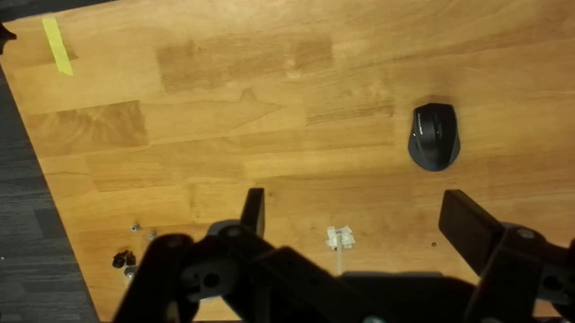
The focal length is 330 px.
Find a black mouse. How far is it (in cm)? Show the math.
Pixel: (434, 139)
Edges: (434, 103), (434, 171)
Size in the image = 171 - 103 = 68 px
Actual size ≈ 10.0 cm
Depth = focal length · actual size / size in the image = 330 · 10.0 / 68 = 48.5 cm
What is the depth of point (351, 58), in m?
0.478
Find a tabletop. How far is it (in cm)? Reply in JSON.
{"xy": [202, 161], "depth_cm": 56.6}
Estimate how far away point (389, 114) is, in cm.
49.6
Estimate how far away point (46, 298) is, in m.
1.918
